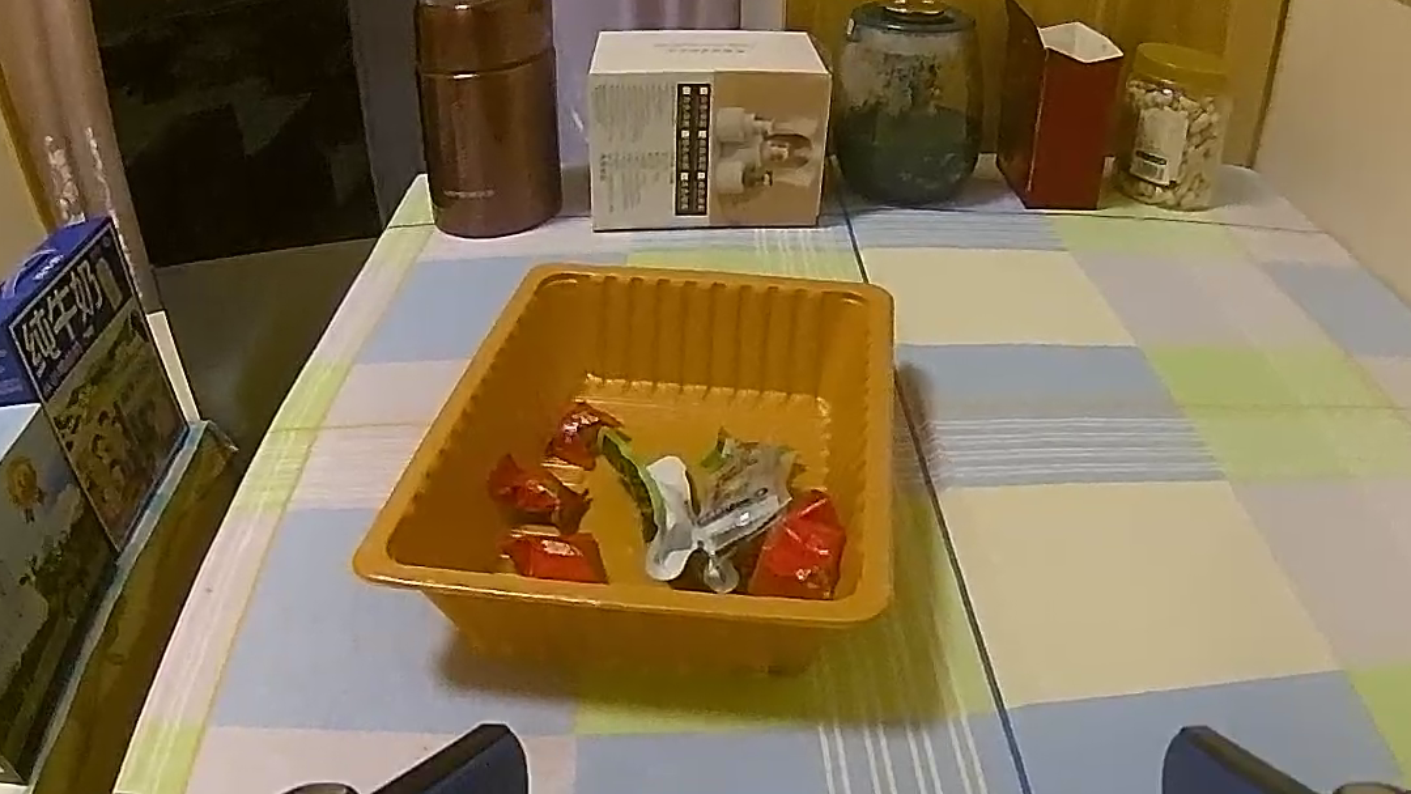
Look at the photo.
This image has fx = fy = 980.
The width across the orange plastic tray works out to eight inches.
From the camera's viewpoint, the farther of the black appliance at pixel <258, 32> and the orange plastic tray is the black appliance.
